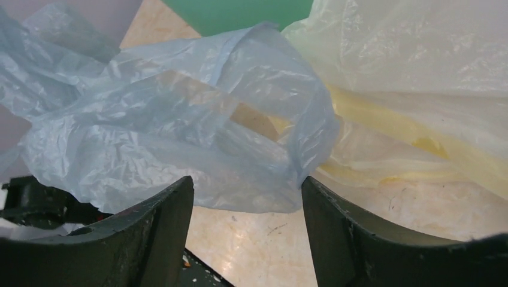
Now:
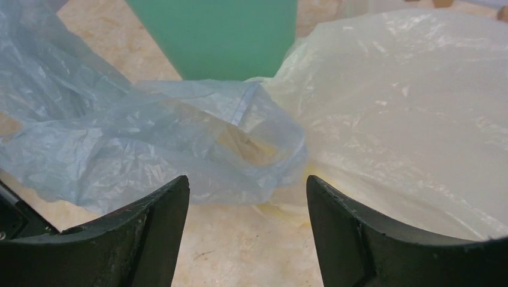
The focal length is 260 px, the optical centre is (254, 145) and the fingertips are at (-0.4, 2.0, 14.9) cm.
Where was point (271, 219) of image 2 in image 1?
[344, 181]
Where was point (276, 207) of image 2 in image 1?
[347, 168]
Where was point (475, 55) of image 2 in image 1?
out of view
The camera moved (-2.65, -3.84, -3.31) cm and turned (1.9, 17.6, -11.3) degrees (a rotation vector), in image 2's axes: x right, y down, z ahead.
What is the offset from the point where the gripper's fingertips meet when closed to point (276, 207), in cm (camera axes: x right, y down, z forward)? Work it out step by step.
Match in image 1: (347, 168)
Lens distortion: small
Without the rotation = (347, 168) rotated by (-1.9, -17.6, 11.3) degrees = (257, 184)
Disparity in y = 184 - 207 = -23 px
Pixels from centre = 184 - 145 = 39 px
Depth = (focal length * move down - pixels from centre * move ahead) / disparity = (260 * (-3.84) - 39 * (-3.31)) / (-23) = (-998.4 - (-129.09)) / (-23) = -869.31 / (-23) = 37.8 cm
Right of the camera = (x - centre x) * depth / focal length = (276 - 254) * 37.8 / 260 = 3.2 cm
Down from the camera = (y - centre y) * depth / focal length = (207 - 145) * 37.8 / 260 = 9.0 cm
From the fingertips = (right, down, depth) - fingertips = (3.2, 9.0, 37.8) - (-0.4, 2.0, 14.9) = (3.6, 7.0, 22.9) cm
Between the fingers? no
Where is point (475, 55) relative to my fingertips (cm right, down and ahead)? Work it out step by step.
Match in image 1: out of view, so can't triangulate
Estimated depth ~ 24.9 cm
Right of the camera ~ 21.6 cm
Down from the camera ~ -8.7 cm
From the fingertips = (right, down, depth) - fingertips = (21.6, -8.7, 24.9) - (-0.4, 2.0, 14.9) = (22.0, -10.7, 10.0) cm
Between the fingers? no
